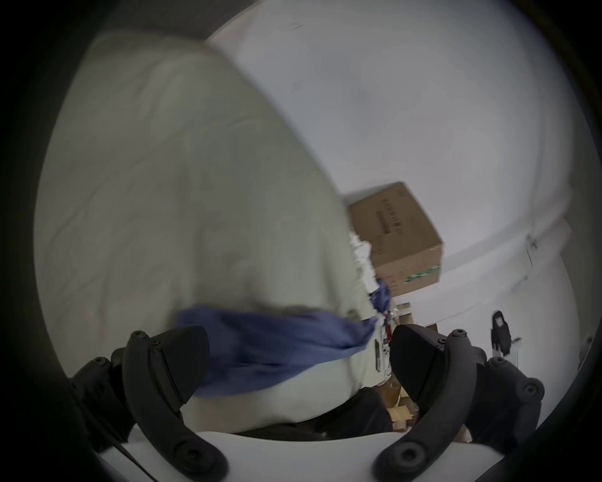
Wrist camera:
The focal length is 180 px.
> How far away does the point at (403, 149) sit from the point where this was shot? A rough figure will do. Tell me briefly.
Depth: 0.97 meters.
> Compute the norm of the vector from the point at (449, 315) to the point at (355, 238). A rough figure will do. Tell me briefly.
About 3.01 meters apart.
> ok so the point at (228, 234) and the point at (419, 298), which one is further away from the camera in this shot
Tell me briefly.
The point at (419, 298).
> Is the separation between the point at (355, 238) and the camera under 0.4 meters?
no
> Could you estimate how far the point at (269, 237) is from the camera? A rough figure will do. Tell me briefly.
Depth: 0.30 meters.
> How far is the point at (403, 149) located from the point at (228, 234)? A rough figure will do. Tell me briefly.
Around 1.25 meters, point to point.
